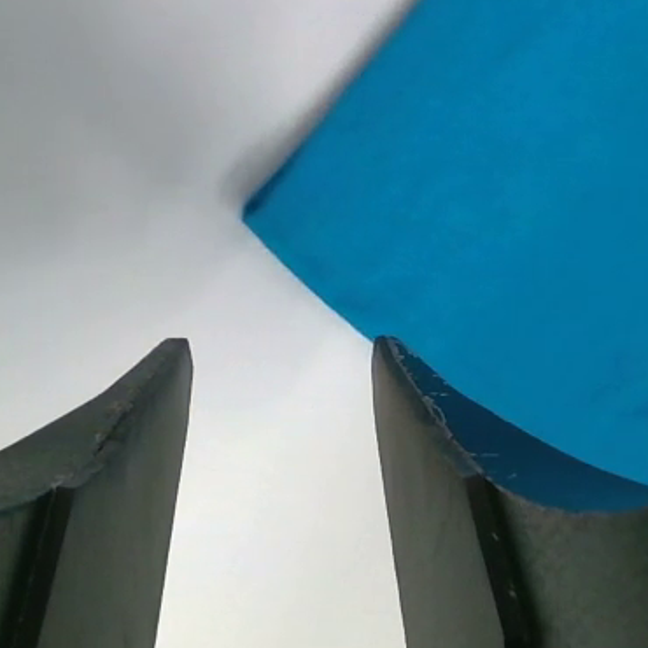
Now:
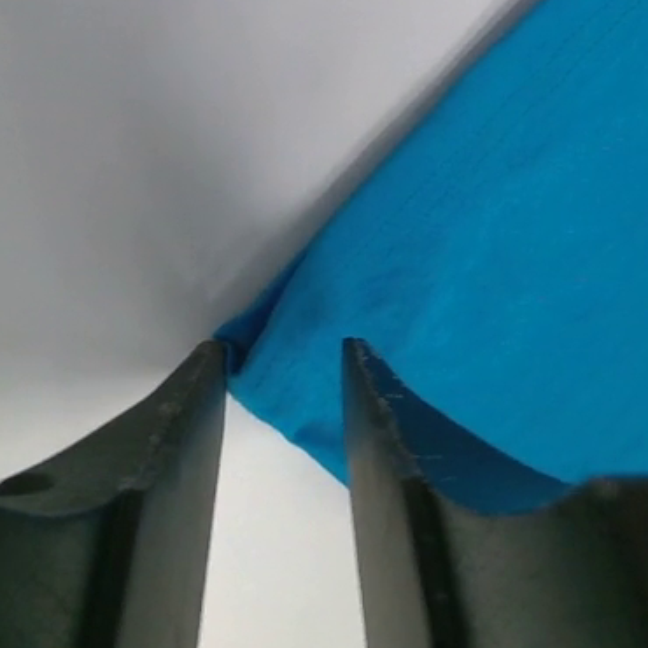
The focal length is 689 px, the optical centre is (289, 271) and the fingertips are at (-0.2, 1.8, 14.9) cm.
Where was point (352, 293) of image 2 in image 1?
[361, 168]
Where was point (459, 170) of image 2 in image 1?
[446, 59]
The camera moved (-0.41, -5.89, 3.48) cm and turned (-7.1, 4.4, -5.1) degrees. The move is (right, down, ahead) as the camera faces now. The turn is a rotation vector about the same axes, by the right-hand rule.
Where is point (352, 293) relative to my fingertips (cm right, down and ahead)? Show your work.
Same point in image 1: (361, 168)
Lens distortion: small
With the camera's turn undone = (361, 168) rotated by (7.1, -4.4, 5.1) degrees = (322, 84)
Disparity in y = 84 - 293 = -209 px
Pixels from centre = 84 - 271 = -187 px
Depth = (focal length · move down - pixels from centre · move ahead) / disparity = (689 · (-5.89) - (-187) · 3.48) / (-209) = (-4058.21 - (-650.76)) / (-209) = -3407.45 / (-209) = 16.3 cm
Right of the camera = (x - centre x) · depth / focal length = (352 - 289) · 16.3 / 689 = 1.5 cm
Down from the camera = (y - centre y) · depth / focal length = (293 - 271) · 16.3 / 689 = 0.5 cm
From the fingertips = (right, down, depth) - fingertips = (1.5, 0.5, 16.3) - (-0.2, 1.8, 14.9) = (1.7, -1.3, 1.4) cm
Is that point where the fingertips would close? no
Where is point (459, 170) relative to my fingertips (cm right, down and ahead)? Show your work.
Same point in image 1: (446, 59)
Lens distortion: small
With the camera's turn undone = (446, 59) rotated by (7.1, -4.4, 5.1) degrees = (420, -21)
Disparity in y = -21 - 170 = -191 px
Pixels from centre = -21 - 271 = -292 px
Depth = (focal length · move down - pixels from centre · move ahead) / disparity = (689 · (-5.89) - (-292) · 3.48) / (-191) = (-4058.21 - (-1016.16)) / (-191) = -3042.05 / (-191) = 15.9 cm
Right of the camera = (x - centre x) · depth / focal length = (459 - 289) · 15.9 / 689 = 3.9 cm
Down from the camera = (y - centre y) · depth / focal length = (170 - 271) · 15.9 / 689 = -2.3 cm
From the fingertips = (right, down, depth) - fingertips = (3.9, -2.3, 15.9) - (-0.2, 1.8, 14.9) = (4.1, -4.1, 1.0) cm
Is that point where the fingertips would close? no
